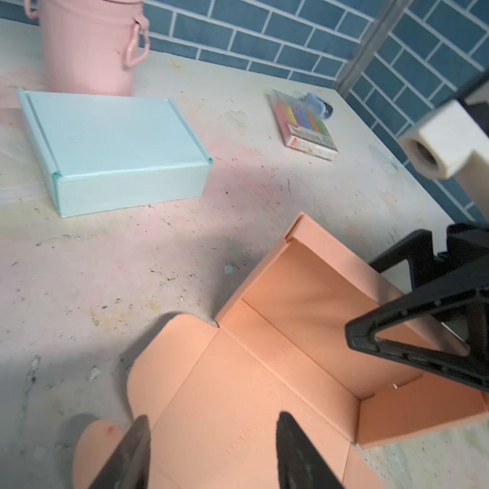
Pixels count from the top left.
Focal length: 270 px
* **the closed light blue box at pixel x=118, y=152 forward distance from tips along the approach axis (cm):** 20.5
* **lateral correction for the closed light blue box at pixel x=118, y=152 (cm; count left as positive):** 8.1
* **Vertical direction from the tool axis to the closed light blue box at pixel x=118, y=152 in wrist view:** up
